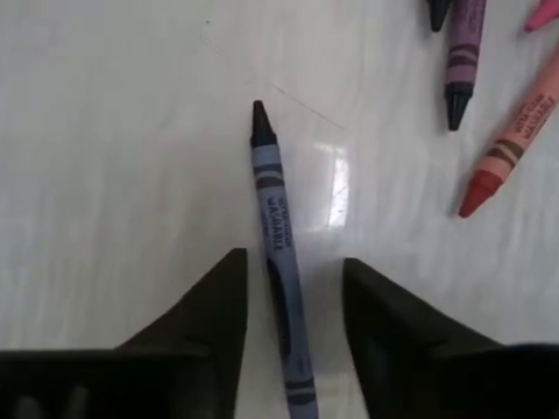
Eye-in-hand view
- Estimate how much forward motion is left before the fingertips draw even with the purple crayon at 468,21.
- ~0.020 m
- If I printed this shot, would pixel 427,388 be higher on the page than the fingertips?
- No
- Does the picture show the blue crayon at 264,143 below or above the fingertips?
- Above
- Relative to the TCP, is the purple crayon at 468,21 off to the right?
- Yes
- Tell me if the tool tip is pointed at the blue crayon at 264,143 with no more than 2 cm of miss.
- No
